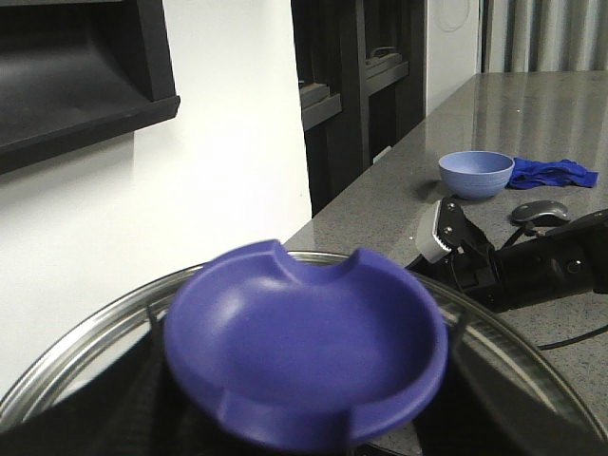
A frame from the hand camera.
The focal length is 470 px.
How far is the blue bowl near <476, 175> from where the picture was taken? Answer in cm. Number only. 90.5
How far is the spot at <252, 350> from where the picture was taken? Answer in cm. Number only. 8.8
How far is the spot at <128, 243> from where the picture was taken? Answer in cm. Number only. 55.1
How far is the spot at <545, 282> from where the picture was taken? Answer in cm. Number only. 40.1
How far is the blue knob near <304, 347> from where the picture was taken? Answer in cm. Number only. 8.9
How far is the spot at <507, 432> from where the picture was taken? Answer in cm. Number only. 6.5
